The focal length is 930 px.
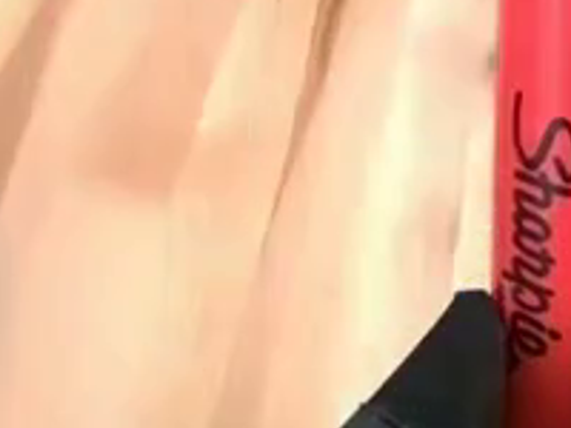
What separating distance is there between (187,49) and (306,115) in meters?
0.07

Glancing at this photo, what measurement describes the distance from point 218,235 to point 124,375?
7.8cm

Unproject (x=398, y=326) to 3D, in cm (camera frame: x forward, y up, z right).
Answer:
(43.3, -5.3, 5.4)

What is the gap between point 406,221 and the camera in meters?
0.47

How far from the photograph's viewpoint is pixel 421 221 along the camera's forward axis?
467 millimetres

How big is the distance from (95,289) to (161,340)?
1.41 inches

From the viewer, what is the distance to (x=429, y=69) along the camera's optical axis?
52.4cm

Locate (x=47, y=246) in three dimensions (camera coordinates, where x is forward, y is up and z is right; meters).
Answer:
(0.425, -0.014, -0.098)

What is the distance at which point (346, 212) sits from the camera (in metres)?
0.46

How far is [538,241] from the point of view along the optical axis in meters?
0.10

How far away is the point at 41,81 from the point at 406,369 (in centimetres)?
41.3

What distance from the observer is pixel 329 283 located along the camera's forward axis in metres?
0.44

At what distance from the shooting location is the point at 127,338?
40.8cm

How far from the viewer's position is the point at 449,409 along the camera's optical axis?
7.4 cm

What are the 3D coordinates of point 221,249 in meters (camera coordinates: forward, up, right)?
(0.438, -0.016, -0.027)

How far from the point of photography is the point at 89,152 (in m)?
0.45

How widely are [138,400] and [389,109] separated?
204 millimetres
